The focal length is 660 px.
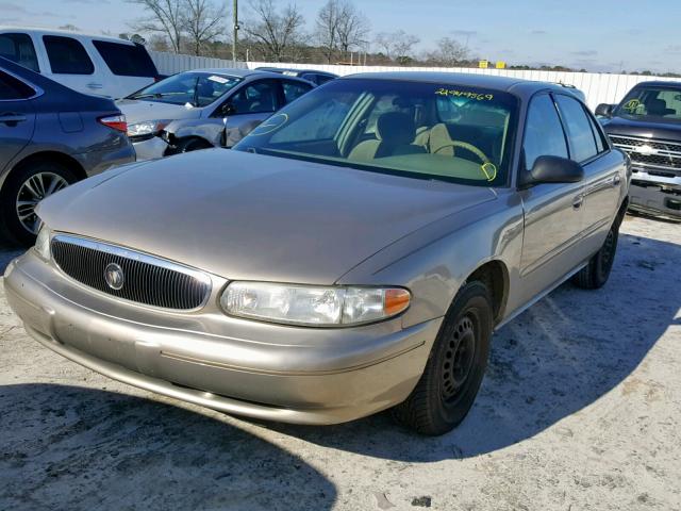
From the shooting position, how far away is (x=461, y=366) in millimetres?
3074

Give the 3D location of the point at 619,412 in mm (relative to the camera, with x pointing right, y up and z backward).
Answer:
(1457, -819, -3418)

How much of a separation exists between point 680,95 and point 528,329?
685 centimetres

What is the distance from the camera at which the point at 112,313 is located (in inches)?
98.3

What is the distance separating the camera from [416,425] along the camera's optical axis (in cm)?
286

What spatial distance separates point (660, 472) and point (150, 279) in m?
2.35

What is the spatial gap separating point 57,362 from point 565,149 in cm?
330

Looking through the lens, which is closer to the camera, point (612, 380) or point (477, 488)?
point (477, 488)

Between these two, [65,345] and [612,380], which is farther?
[612,380]

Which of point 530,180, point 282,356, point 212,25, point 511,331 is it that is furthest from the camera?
point 212,25

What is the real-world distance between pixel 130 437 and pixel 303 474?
2.50ft

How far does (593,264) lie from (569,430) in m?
2.40

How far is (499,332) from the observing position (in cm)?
436

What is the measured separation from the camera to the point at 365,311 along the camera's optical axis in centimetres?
237

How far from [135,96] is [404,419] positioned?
7.30 meters

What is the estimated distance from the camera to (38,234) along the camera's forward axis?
3.01 metres

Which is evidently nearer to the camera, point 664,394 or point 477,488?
point 477,488

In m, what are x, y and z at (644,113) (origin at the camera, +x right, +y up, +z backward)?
(4.48, 2.10, -9.66)

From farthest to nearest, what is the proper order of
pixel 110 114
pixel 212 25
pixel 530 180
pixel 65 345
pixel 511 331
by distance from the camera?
pixel 212 25 → pixel 110 114 → pixel 511 331 → pixel 530 180 → pixel 65 345

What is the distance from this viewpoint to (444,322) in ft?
8.97

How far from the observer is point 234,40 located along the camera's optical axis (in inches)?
1554

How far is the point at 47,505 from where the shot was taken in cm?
233

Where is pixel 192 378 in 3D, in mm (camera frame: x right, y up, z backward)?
(-535, -443, -2359)
